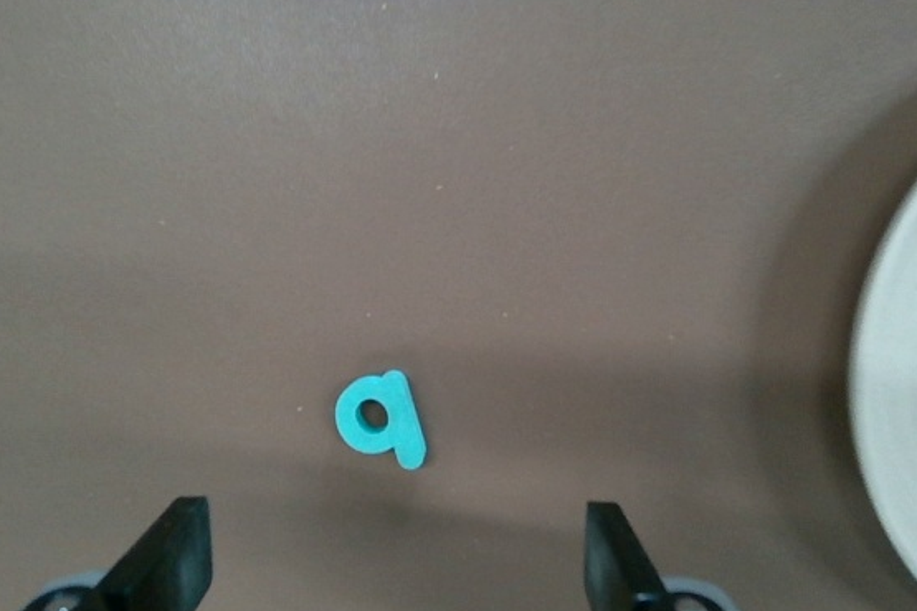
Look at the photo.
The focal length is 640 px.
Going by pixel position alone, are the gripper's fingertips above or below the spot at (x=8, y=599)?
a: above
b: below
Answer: a
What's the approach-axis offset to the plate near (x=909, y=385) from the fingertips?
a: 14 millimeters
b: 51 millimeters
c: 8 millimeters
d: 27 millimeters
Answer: d
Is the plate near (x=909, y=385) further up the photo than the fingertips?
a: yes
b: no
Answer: a
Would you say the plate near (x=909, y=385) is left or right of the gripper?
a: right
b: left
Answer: a
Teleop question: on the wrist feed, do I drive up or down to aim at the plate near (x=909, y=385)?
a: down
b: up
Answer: b
